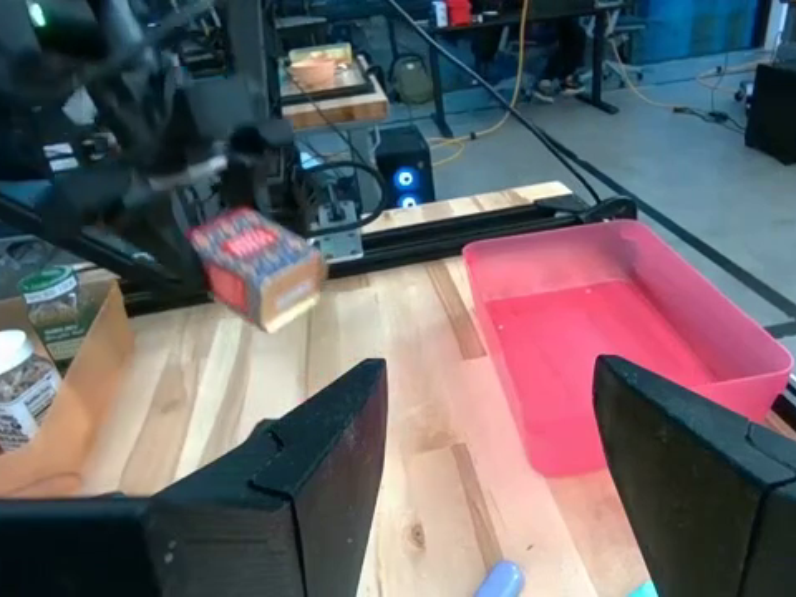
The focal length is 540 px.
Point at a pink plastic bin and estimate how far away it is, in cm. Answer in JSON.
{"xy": [587, 291], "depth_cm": 60.3}
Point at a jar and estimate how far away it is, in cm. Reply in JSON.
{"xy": [12, 378], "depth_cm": 38.6}
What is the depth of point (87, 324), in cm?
51.5
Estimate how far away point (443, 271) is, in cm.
66.9
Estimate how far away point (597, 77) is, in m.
4.09
